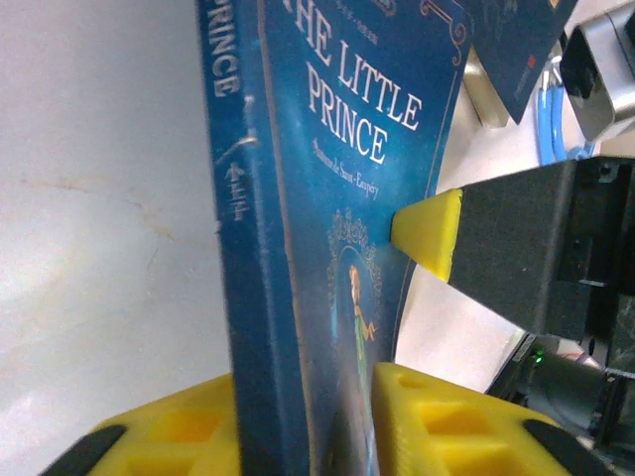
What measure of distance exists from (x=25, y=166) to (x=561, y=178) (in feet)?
0.49

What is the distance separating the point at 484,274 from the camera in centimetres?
13.6

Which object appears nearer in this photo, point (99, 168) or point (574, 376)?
point (99, 168)

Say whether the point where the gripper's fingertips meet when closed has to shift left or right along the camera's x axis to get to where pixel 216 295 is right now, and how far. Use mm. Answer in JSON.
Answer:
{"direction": "left", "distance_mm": 34}

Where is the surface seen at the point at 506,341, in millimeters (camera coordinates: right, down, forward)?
(168, 93, 345)

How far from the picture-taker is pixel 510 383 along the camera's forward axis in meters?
0.35

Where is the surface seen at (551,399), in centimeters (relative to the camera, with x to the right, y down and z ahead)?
(20.0, 13.9, 33.2)

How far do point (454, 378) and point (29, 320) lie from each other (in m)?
0.26

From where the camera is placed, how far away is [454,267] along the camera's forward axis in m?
0.14

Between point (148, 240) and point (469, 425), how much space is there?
0.295ft

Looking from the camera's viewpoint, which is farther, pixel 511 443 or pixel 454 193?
pixel 454 193

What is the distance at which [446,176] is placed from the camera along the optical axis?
8.54 inches

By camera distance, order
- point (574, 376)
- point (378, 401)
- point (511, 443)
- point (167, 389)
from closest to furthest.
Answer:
point (511, 443) → point (378, 401) → point (167, 389) → point (574, 376)

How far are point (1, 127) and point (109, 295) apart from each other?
0.04 metres

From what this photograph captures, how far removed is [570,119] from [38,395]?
0.42 m

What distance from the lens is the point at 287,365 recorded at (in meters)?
0.06

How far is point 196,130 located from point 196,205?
22mm

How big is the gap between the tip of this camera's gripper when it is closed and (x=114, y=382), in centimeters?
6.0

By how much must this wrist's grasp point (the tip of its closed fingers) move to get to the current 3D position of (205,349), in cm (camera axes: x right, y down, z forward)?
(-3.8, 0.2, 3.4)

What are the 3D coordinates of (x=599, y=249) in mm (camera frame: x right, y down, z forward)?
(90, 4, 124)

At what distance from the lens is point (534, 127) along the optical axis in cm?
29.8

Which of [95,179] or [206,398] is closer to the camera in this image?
[206,398]

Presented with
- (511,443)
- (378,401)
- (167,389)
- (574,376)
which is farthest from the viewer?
(574,376)

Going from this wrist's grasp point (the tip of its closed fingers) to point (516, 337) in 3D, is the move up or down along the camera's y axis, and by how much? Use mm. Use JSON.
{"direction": "down", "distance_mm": 60}

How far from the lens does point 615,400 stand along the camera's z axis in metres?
0.30

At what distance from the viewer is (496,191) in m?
0.14

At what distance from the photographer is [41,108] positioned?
0.09 meters
